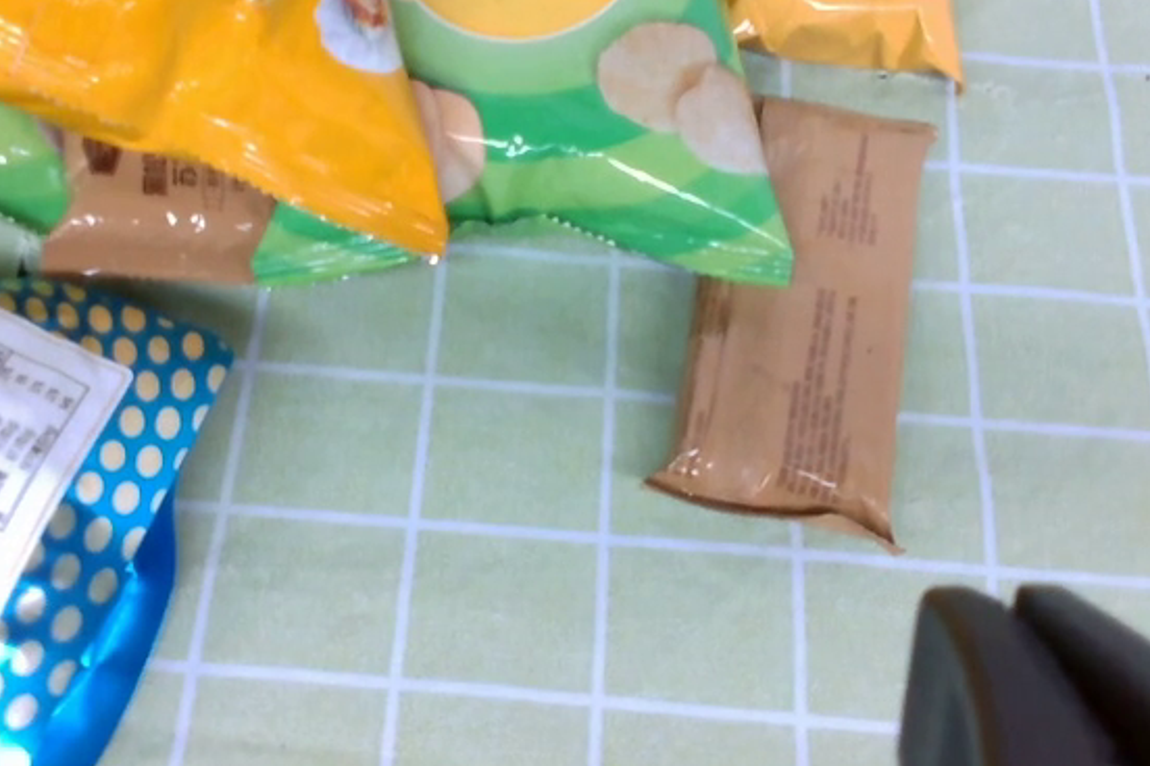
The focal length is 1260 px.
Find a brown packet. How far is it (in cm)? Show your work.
Pixel: (798, 325)
Edges: (699, 286), (907, 337)
Span in the image = sqrt((907 - 699)^2 + (337 - 286)^2) = 214 px
True span: about 5.5 cm
Depth = focal length * true span / span in the image = 1260 * 5.5 / 214 = 32.4 cm
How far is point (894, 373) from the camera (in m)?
0.32
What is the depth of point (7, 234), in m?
0.35
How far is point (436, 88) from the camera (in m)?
0.32
